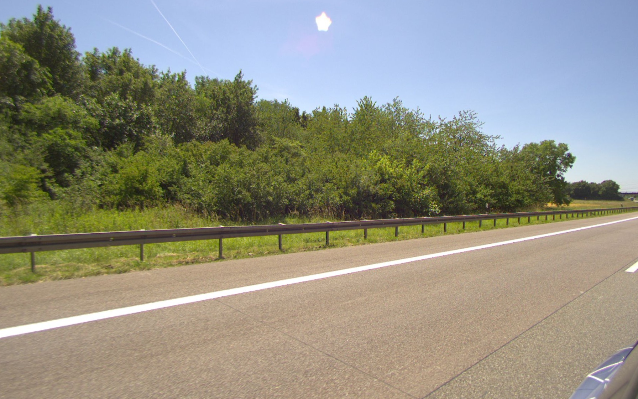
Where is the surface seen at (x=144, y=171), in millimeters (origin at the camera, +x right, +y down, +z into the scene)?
(-7523, -1162, 15143)

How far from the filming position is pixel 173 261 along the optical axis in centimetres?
848

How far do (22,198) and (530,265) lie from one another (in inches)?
620

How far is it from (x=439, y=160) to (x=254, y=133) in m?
15.2

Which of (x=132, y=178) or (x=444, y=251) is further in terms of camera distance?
(x=132, y=178)

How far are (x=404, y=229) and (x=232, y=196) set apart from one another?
8.59m

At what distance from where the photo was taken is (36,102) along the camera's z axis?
1910cm

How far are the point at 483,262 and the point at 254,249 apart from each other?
631 centimetres

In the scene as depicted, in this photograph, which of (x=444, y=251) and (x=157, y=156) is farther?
(x=157, y=156)

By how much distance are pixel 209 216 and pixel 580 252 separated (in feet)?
41.0

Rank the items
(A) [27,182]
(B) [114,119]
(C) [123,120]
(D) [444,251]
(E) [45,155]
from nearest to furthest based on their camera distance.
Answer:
1. (D) [444,251]
2. (A) [27,182]
3. (E) [45,155]
4. (C) [123,120]
5. (B) [114,119]

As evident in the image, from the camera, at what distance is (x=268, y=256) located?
30.2ft

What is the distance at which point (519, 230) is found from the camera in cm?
1743

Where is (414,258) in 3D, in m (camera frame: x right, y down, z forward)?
(2.55, 1.51, 9.44)

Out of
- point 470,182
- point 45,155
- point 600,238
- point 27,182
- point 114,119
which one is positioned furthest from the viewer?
point 470,182

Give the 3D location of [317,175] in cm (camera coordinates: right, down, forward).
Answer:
(-7, -132, 2041)

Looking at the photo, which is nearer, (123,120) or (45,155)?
(45,155)

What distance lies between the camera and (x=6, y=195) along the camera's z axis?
12.3m

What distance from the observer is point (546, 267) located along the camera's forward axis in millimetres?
7875

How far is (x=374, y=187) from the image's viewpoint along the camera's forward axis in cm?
1984

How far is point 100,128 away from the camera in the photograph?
20.4 metres

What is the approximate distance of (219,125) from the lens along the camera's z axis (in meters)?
28.4

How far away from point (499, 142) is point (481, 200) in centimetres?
1474
